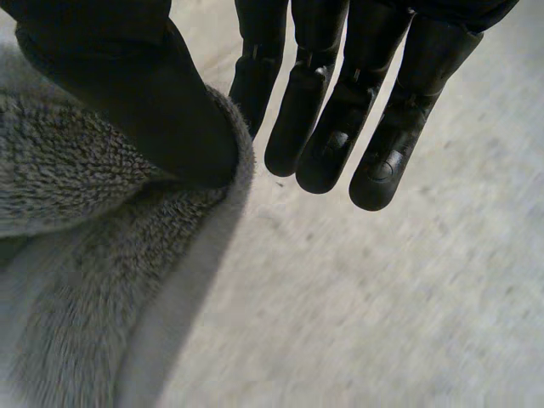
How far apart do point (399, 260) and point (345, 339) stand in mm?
174

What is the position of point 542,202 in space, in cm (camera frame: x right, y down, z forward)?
(57.9, 0.3, 70.2)

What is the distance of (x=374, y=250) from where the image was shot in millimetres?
610

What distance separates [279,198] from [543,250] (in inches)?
21.62

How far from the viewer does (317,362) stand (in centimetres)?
53.9

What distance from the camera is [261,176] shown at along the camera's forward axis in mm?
611

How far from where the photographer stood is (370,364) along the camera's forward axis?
552 millimetres

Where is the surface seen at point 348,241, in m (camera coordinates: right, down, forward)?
(0.143, 0.073, 0.606)

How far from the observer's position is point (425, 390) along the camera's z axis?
1.824 ft

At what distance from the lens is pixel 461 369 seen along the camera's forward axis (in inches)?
22.69

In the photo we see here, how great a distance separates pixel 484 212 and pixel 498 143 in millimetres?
173

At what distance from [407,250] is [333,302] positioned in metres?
0.176

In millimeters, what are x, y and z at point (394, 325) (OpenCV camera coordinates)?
(218, 216, 578)

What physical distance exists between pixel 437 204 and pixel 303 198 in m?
0.274

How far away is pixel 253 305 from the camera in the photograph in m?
0.545

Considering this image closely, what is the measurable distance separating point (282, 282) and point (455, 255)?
13.44 inches

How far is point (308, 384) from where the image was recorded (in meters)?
0.527

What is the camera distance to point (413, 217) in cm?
64.3
